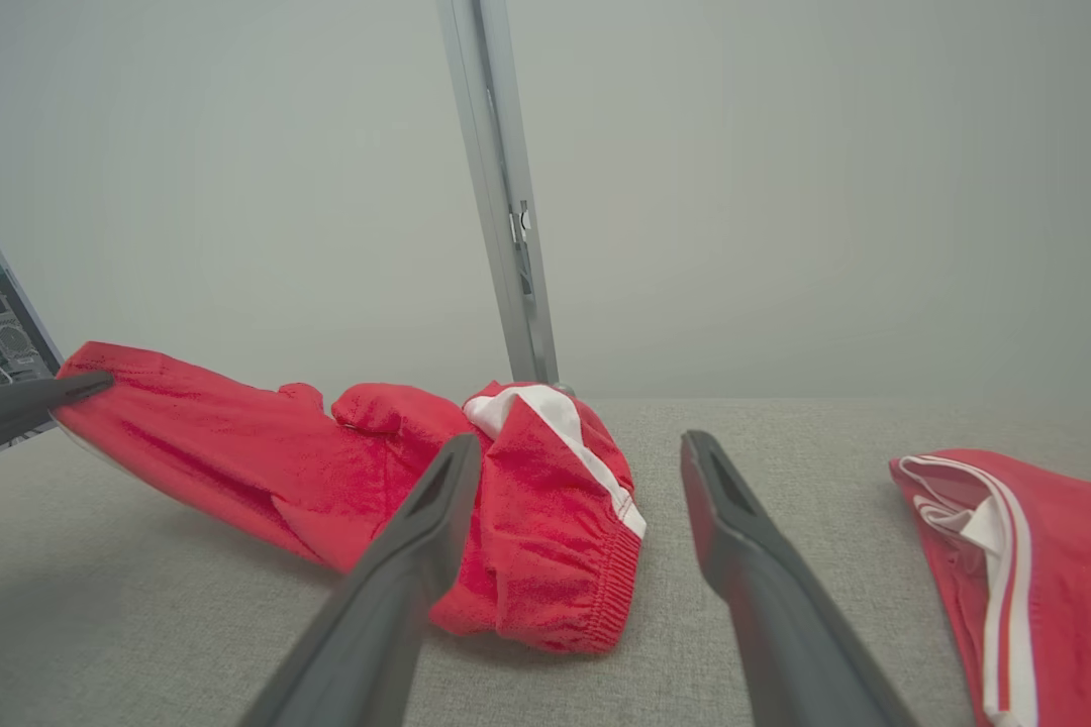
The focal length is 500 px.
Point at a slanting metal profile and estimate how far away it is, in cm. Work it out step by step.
Position in the image: (486, 137)
Edge pixels: (475, 195), (532, 185)
Apparent size = sqrt((532 - 475)^2 + (195 - 185)^2) = 58 px
Real size: about 7.5 cm
Distance = focal length * real size / apparent size = 500 * 7.5 / 58 = 64.7 cm
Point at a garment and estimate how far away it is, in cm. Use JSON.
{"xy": [1074, 563], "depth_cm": 18.0}
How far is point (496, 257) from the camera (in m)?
0.678
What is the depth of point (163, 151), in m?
0.709
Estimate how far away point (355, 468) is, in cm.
27.9
